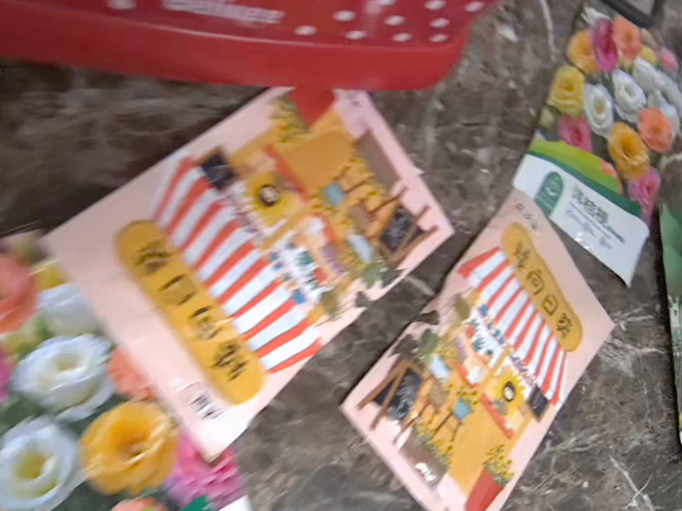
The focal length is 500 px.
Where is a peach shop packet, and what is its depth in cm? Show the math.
Location: (227, 262)
Endpoints: (126, 349), (405, 151)
Size in the image = sqrt((405 - 126)**2 + (349 - 151)**2) = 342 px
True size ~ 17.2 cm
Distance = focal length * true size / size in the image = 500 * 17.2 / 342 = 25.1 cm
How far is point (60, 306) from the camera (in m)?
0.205
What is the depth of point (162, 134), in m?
0.227
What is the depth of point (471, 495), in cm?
27.5
